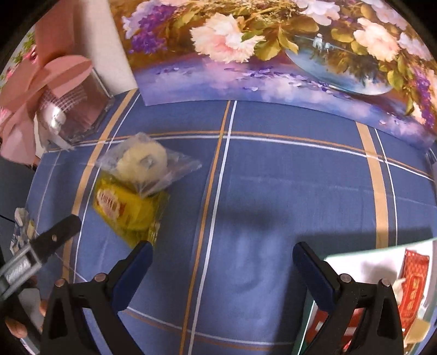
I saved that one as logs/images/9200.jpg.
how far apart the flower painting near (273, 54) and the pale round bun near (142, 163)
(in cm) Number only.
19.3
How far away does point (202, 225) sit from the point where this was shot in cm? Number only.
16.2
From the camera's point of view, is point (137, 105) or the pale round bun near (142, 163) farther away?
point (137, 105)
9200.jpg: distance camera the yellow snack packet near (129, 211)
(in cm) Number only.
13.5
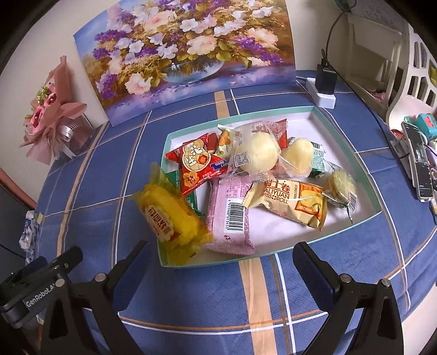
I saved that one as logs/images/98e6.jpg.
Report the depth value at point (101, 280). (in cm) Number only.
5.7
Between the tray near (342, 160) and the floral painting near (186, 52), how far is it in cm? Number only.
42.6
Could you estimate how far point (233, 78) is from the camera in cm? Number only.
37.2
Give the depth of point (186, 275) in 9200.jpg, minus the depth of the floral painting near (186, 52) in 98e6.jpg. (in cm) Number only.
-16.2
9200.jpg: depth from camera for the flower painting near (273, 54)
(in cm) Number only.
14.4
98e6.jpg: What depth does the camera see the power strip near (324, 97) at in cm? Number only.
28.1
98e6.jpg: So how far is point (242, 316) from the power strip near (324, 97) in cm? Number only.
43.1
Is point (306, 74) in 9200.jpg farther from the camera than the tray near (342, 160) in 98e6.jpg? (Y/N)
N
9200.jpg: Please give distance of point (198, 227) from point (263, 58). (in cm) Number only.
21.1
